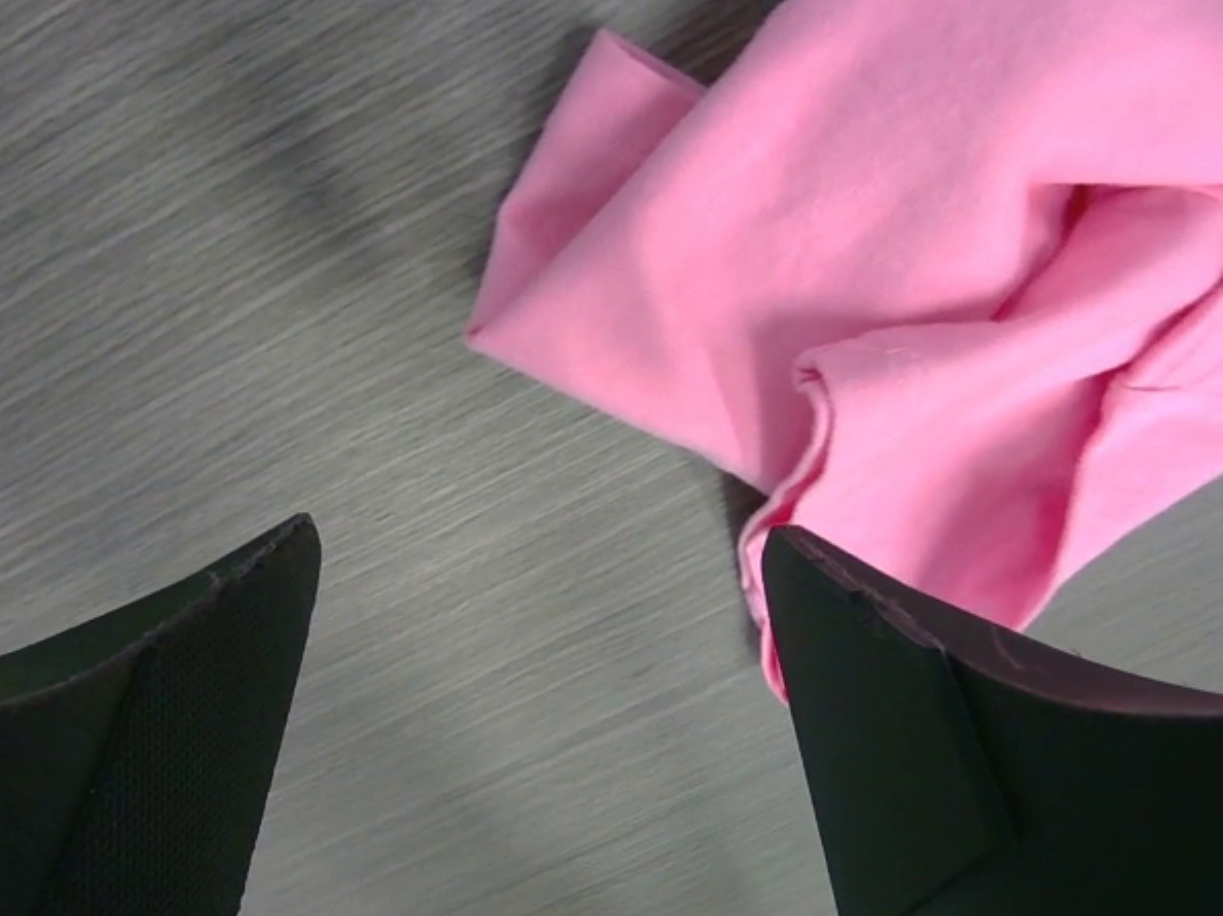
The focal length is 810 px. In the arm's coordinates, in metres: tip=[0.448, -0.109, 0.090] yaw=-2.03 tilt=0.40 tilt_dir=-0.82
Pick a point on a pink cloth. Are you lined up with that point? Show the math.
Pink cloth: at (900, 270)
Going straight down, the gripper lands at: (508, 372)
Error right in the picture ≈ 0.083 m
Error up in the picture ≈ 0.035 m
Picture right, in the arm's axes = (cos(yaw), sin(yaw)) = (cos(-2.03), sin(-2.03)) = (-0.443, -0.896)
Picture up, in the arm's axes = (-sin(yaw), cos(yaw)) = (0.896, -0.443)
Move = error right * picture right + error up * picture up = 0.083 * (-0.443, -0.896) + 0.035 * (0.896, -0.443) = (-0.005, -0.090) m
Goal = tip + move = (0.448, -0.109) + (-0.005, -0.090) = (0.443, -0.199) m
Length of the move = sqrt((-0.005)^2 + (-0.090)^2) = 0.090 m
Lined up (within 0.02 m)? 0.090 >= 0.02, so no
